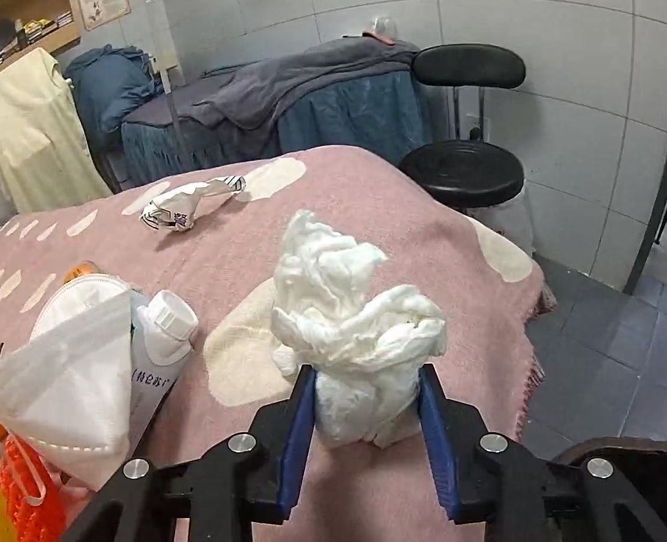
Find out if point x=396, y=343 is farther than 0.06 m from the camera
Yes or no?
Yes
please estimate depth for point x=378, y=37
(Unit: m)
Roughly 0.917 m
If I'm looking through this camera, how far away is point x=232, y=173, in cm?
Roughly 35.1 cm
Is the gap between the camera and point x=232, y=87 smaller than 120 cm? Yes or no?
Yes
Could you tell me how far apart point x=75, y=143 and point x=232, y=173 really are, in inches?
Roughly 54.9 in
